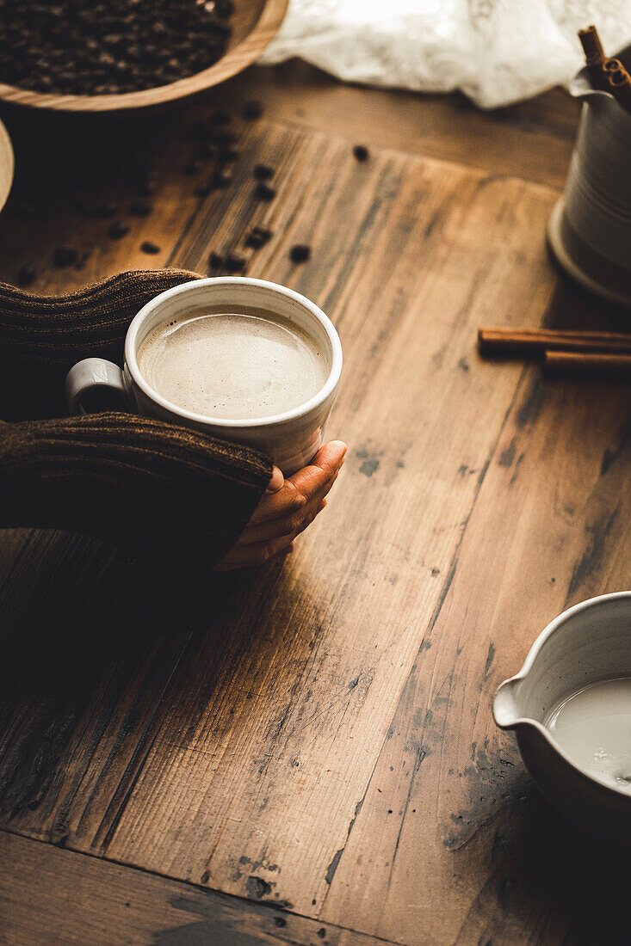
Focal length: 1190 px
Give the true size of the coffee with foam along its longest axis. Use a full sentence. The overall length of the coffee with foam works out to 85 mm.
gripper aperture needed for the mug handle? Use a full sentence. The real width of the mug handle is roughly 24 mm.
At what distance from the camera does the mug handle appear? Use a full sentence. The picture puts the mug handle at a depth of 517 mm.
Work out how far the ceramic mug at column 255, row 433 is from the camera's viewpoint. Use a full sentence. The depth of the ceramic mug at column 255, row 433 is 505 mm.
camera to the coffee with foam distance pls
Use a full sentence. The coffee with foam lies at roughly 534 mm from the camera.
